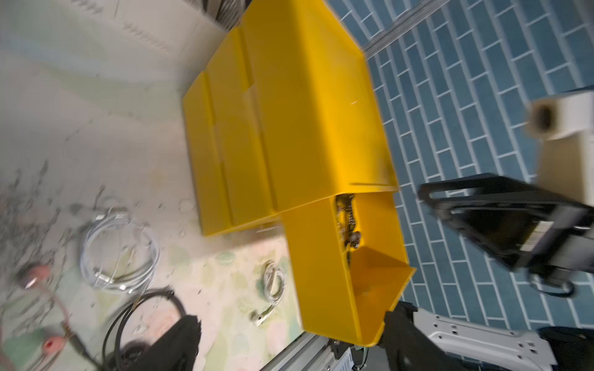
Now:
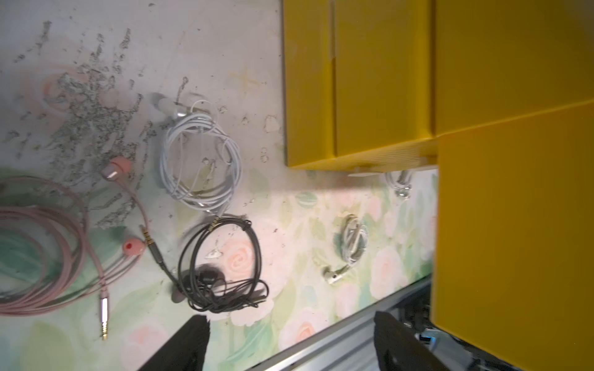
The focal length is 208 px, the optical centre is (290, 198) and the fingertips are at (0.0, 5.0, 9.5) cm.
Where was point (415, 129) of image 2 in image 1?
[267, 210]
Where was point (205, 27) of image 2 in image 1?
[118, 145]
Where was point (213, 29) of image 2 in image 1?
[125, 145]
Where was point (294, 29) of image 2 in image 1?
[195, 136]
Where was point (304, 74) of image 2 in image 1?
[206, 168]
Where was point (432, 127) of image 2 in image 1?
[275, 208]
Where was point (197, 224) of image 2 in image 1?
[120, 306]
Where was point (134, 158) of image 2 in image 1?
[53, 263]
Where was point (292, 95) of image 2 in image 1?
[200, 181]
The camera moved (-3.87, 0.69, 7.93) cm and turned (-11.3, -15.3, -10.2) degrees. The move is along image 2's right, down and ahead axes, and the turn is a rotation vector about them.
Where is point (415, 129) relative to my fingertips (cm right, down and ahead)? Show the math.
Match in image 1: (267, 210)
Lens distortion: small
Without the rotation = (267, 210) rotated by (11.3, 15.3, 10.2) degrees = (325, 169)
Shift in x = 325 − 415 = -90 px
Pixels from centre = 325 − 290 = 35 px
Depth = (focal length × move right − pixels from centre × move ahead) / shift = (208 × (-3.87) − 35 × 7.93) / (-90) = (-804.96 − 277.55) / (-90) = -1082.51 / (-90) = 12.0 cm
Right of the camera ≈ 7.3 cm
Down from the camera ≈ -3.8 cm
From the fingertips = (right, down, depth) − fingertips = (7.3, -3.8, 12.0) − (0.0, 5.0, 9.5) = (7.3, -8.8, 2.5) cm
Between the fingers? no
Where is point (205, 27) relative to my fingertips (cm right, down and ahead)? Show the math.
Match in image 1: (118, 145)
Lens distortion: small, but non-square pixels can throw off triangulation
Depth by eye ≈ 19.1 cm
Right of the camera ≈ -7.8 cm
Down from the camera ≈ -14.8 cm
From the fingertips = (right, down, depth) − fingertips = (-7.8, -14.8, 19.1) − (0.0, 5.0, 9.5) = (-7.8, -19.8, 9.6) cm
Between the fingers? no
